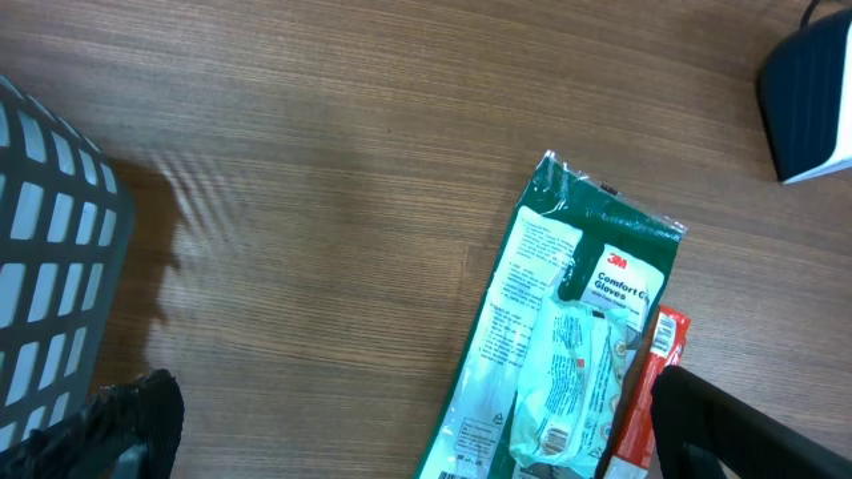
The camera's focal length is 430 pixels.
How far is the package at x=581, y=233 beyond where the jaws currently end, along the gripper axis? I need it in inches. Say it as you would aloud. nine inches
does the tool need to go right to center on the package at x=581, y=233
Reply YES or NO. YES
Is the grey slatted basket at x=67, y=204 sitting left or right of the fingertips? left
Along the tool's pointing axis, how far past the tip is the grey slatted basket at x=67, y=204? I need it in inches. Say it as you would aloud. five inches
